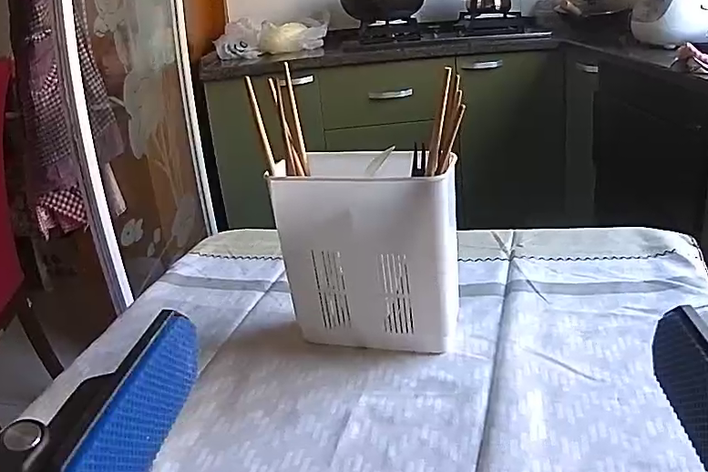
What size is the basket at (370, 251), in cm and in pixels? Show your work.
True size ~ 16.3 cm
Opposite edges: (361, 152), (366, 346)
Size in the image = sqrt((366 - 361)**2 + (346 - 152)**2) = 194 px
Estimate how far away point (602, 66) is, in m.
1.615
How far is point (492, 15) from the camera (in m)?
2.135
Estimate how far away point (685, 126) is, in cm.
121.3
